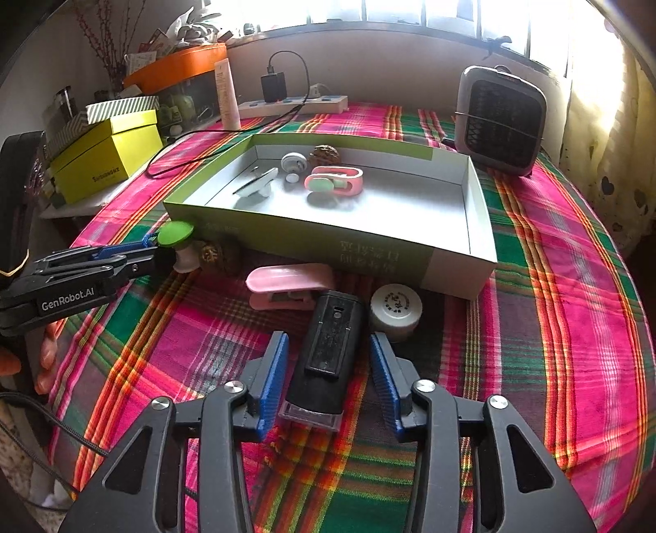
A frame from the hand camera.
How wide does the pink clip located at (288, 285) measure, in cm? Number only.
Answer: 2.5
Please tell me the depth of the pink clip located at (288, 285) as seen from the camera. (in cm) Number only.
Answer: 12.8
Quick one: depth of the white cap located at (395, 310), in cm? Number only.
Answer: 12.0
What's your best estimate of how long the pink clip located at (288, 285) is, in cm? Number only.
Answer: 4.4
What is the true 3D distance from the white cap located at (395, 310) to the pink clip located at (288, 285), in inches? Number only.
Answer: 2.2
